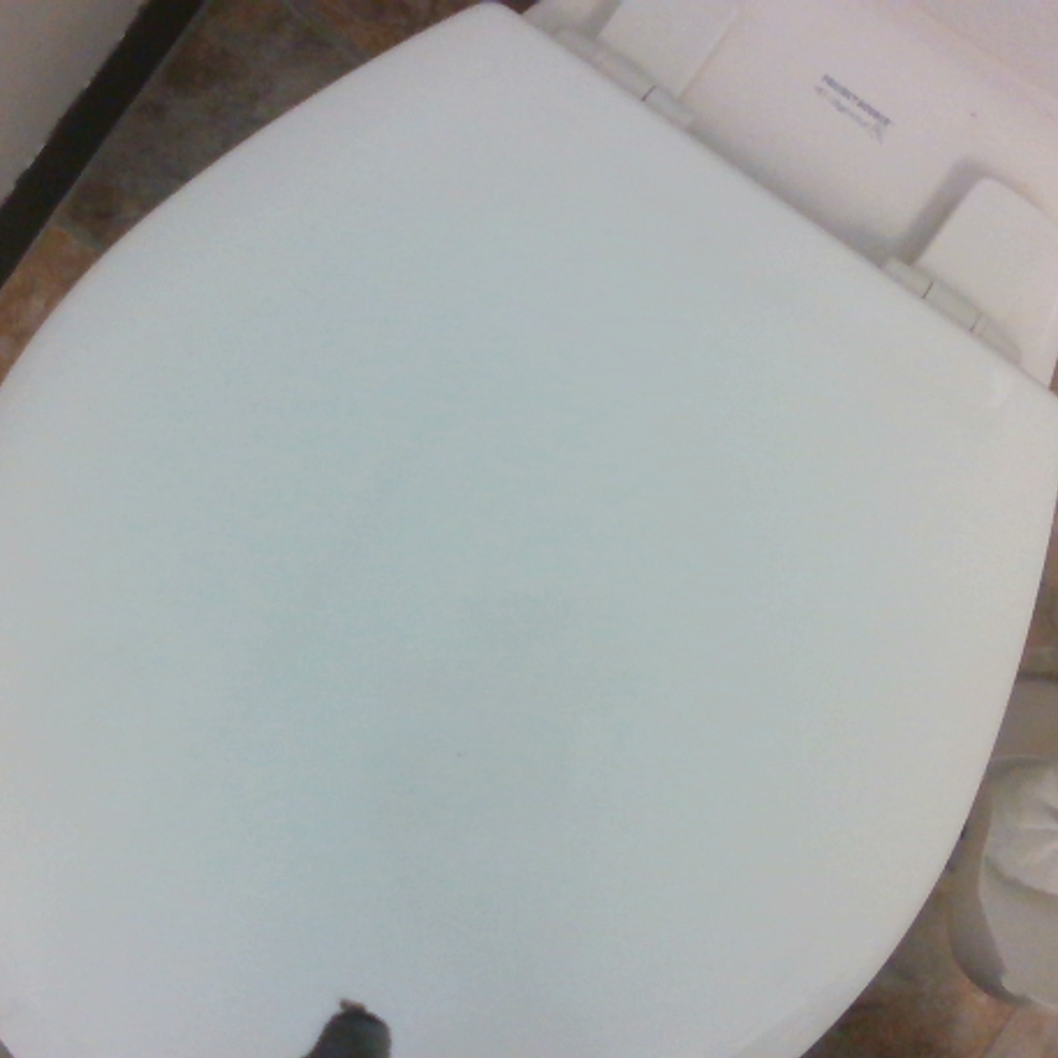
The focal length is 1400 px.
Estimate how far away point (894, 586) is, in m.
0.392
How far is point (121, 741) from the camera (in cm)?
38.0
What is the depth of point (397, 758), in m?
0.380
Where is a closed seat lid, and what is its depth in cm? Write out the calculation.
Pixel: (471, 603)
Edges: (15, 367), (874, 973)
Size in the image = sqrt((874 - 15)^2 + (973 - 367)^2) = 1051 px
True size: about 28.9 cm
Depth = focal length * true size / size in the image = 1400 * 28.9 / 1051 = 38.5 cm
